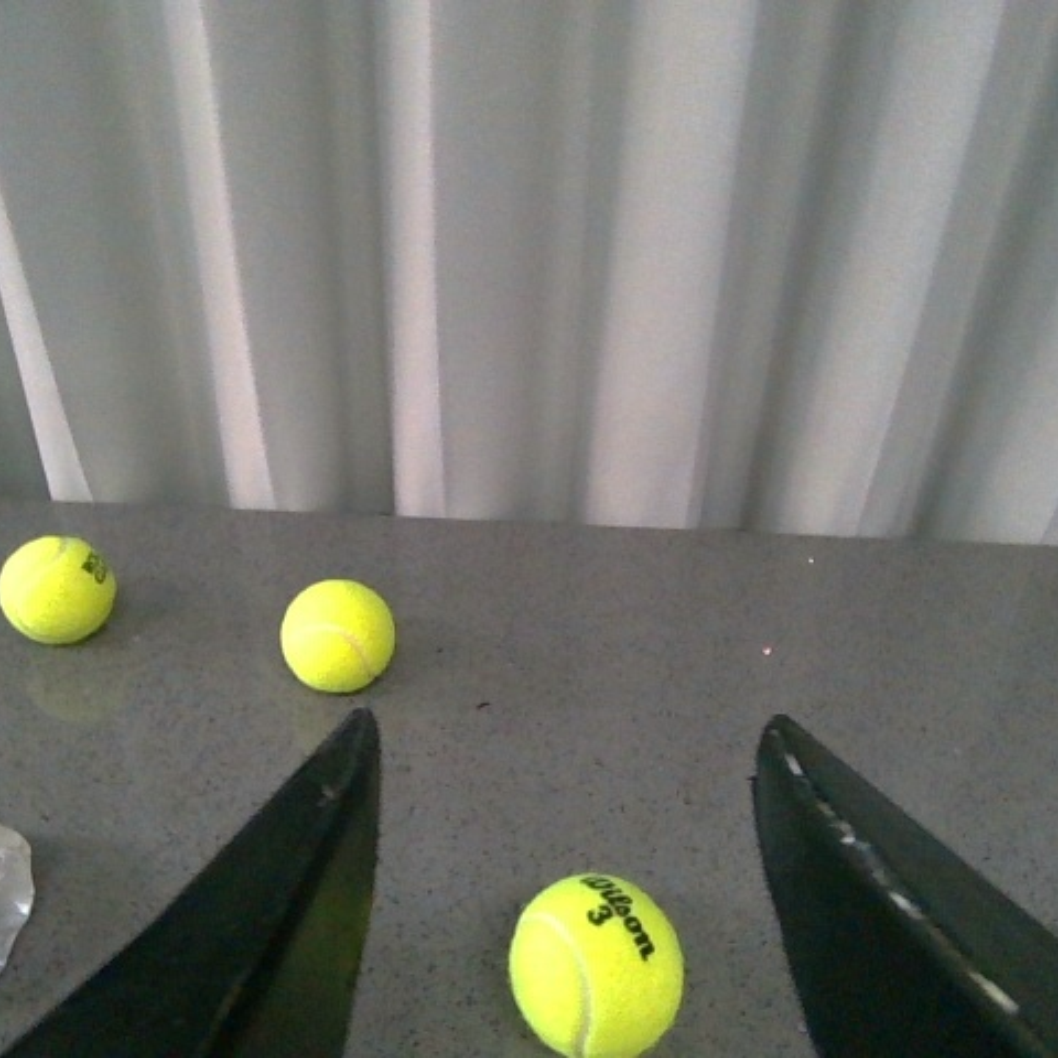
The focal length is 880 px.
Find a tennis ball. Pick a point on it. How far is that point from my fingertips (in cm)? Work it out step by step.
Where the fingertips would meet: pixel (550, 736), depth ≈ 10.0 cm
Tennis ball: pixel (596, 953), depth ≈ 32.0 cm
Ahead = object depth − fingertip depth = 32.0 − 10.0 = 22.0 cm
Right of the fingertips ≈ 3.4 cm
Down from the fingertips ≈ 12.9 cm
Total distance = √(ahead² + right² + down²) = √(22.0² + 3.4² + 12.9²) = 25.7 cm
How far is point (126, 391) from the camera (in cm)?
72.2
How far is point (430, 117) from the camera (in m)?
0.566
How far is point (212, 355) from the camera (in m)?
0.690
